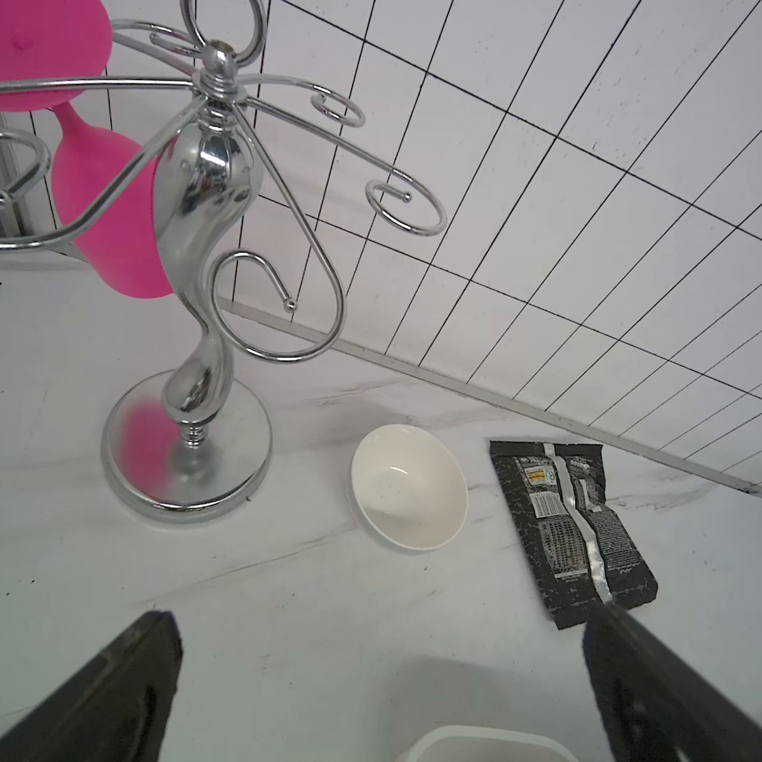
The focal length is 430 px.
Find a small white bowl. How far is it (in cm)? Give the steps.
Location: (409, 487)
Endpoints: (370, 525), (447, 448)
Span in pixels = √((447 − 370)² + (525 − 448)²) = 109 px
Real span ≈ 10.5 cm
Depth = focal length × real span ÷ span in pixels = 430 × 10.5 ÷ 109 = 41.4 cm
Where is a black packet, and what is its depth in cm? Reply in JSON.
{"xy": [524, 464], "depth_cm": 53.2}
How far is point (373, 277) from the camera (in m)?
0.51
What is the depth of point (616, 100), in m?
0.37
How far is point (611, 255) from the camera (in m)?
0.47
